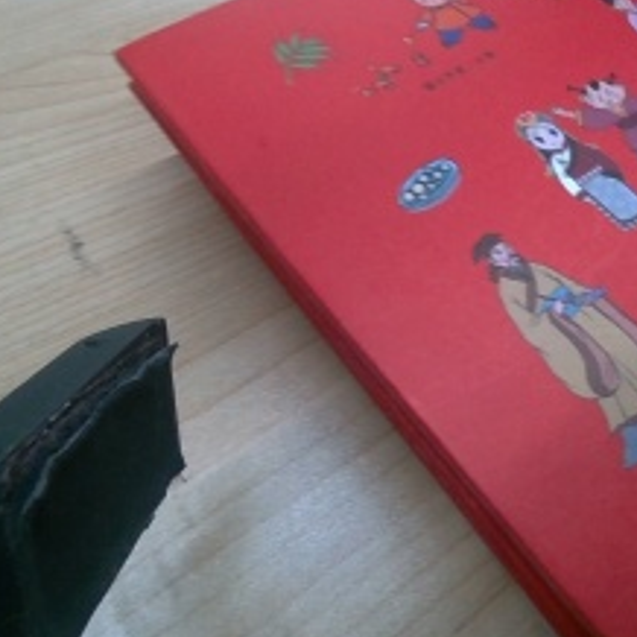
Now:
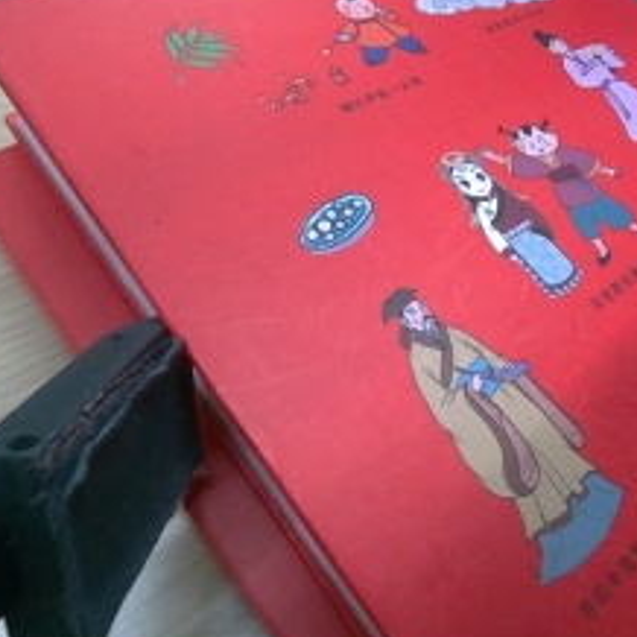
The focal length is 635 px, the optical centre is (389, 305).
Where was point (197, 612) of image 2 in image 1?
[355, 458]
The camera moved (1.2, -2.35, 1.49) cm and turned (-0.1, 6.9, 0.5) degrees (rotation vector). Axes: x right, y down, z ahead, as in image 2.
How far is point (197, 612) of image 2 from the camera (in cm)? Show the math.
Same point in image 1: (355, 458)
Lens distortion: small
Corrected for the turn = (355, 458) rotated by (0.1, -6.9, -0.5) degrees = (279, 460)
Parallax in y = 460 - 612 = -152 px
Pixels from centre = 460 - 305 = 155 px
Depth = (focal length · move down - pixels from centre · move ahead) / parallax = (635 · (-2.35) - 155 · 1.49) / (-152) = (-1492.25 - 230.95) / (-152) = -1723.2 / (-152) = 11.3 cm
